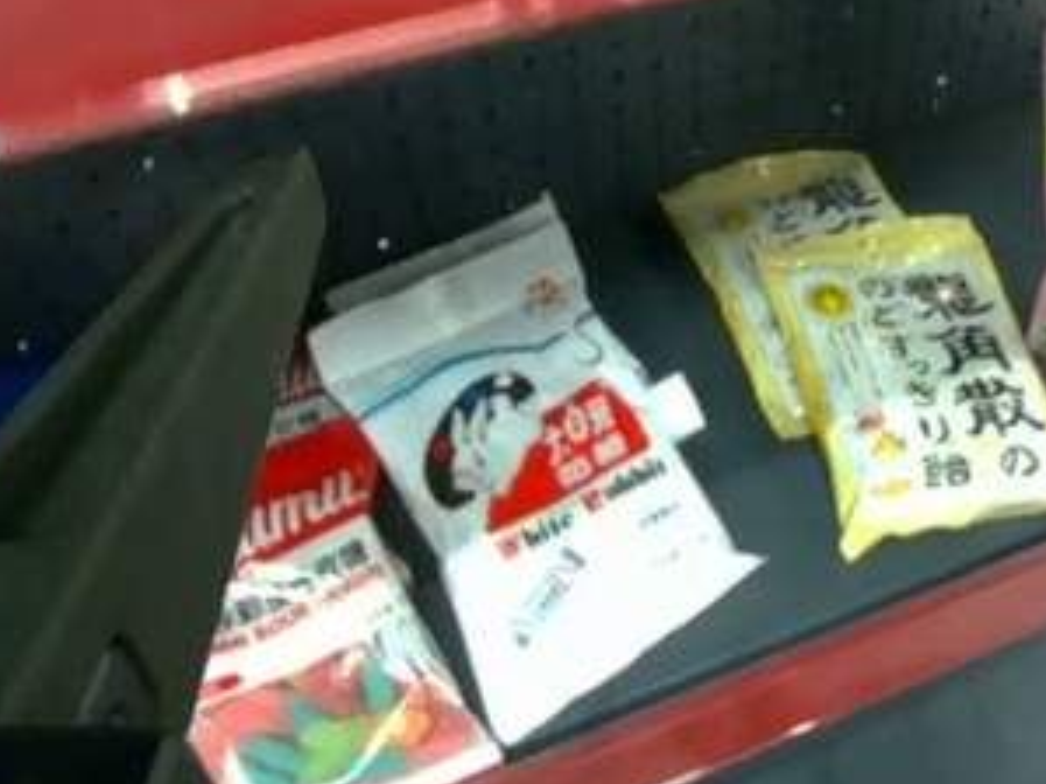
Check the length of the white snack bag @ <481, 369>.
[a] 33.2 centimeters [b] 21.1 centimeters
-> [b]
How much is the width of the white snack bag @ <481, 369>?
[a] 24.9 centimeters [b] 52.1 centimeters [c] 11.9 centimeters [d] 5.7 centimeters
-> [c]
